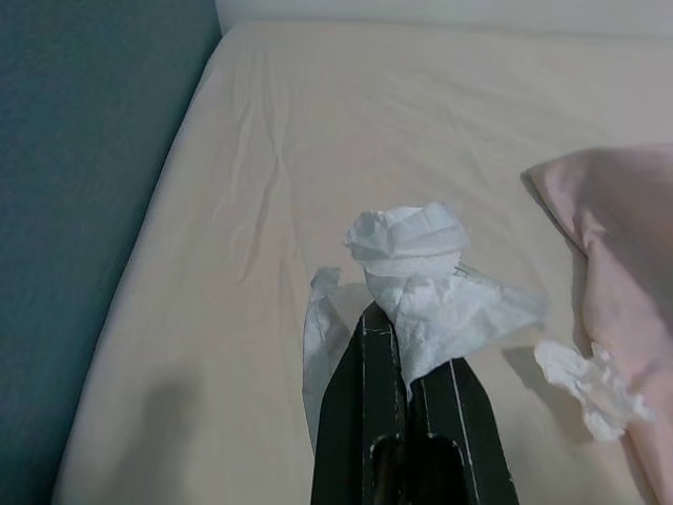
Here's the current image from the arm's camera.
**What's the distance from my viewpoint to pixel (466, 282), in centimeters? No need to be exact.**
Pixel (466, 282) sits about 9 cm away.

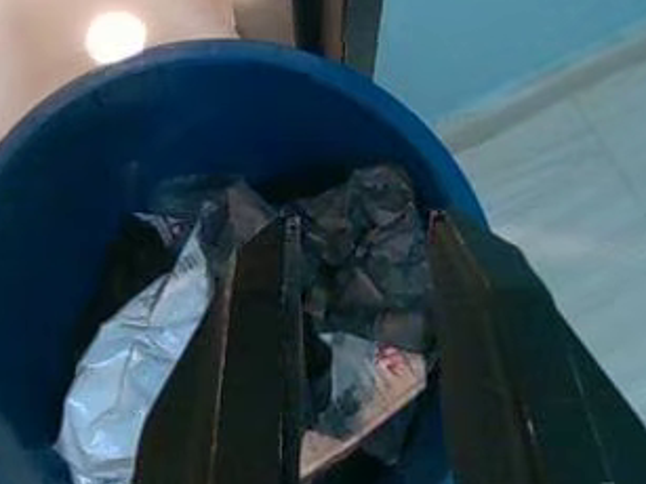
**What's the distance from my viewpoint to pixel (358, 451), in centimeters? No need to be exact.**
Pixel (358, 451) sits about 55 cm away.

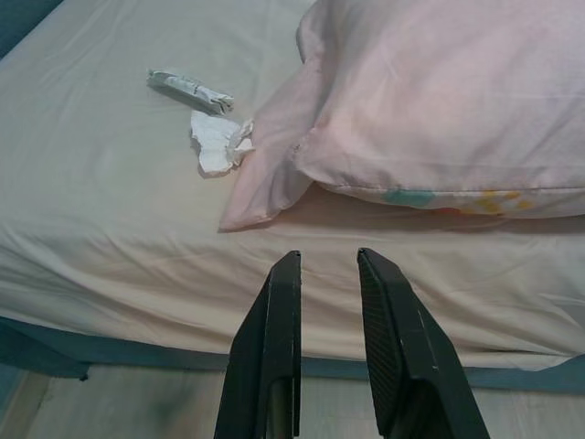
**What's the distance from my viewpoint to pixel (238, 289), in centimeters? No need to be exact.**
Pixel (238, 289) sits about 36 cm away.

